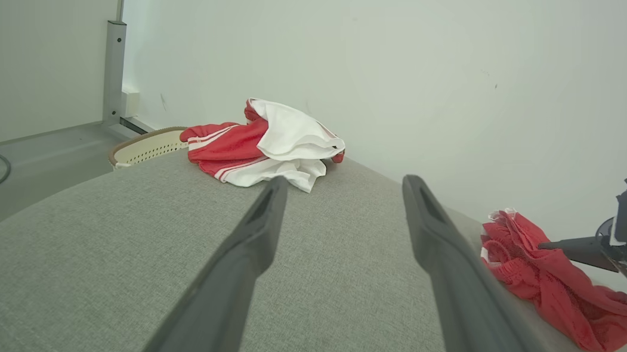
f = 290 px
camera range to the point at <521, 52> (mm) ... 554
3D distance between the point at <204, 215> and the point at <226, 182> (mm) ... 67
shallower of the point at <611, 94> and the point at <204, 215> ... point at <204, 215>
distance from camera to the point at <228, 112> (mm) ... 863
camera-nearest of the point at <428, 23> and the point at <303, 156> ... point at <303, 156>
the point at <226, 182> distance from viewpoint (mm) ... 384
